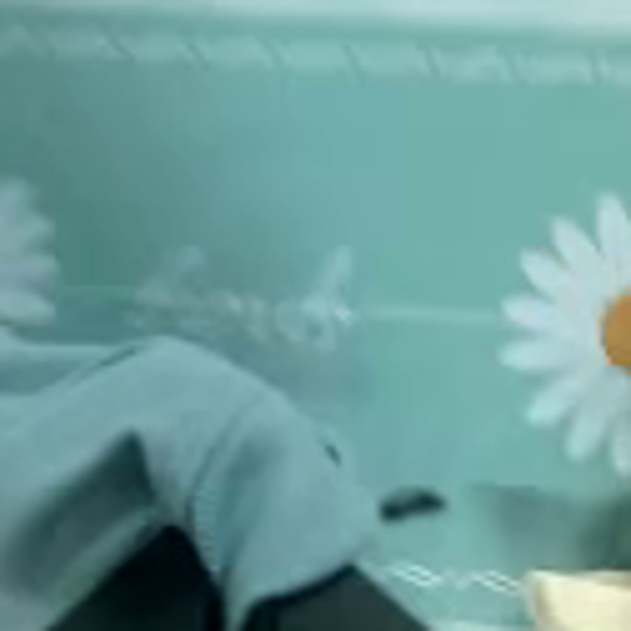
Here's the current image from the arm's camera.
Seen from the camera, point 498,538 lies at a depth of 49.5 centimeters.
Point 473,623 is at a depth of 49.5 centimeters.
From where the picture was taken, point 598,187 is about 50.7 centimeters away.
Point 107,37 appears at a camera distance of 52.4 centimeters.
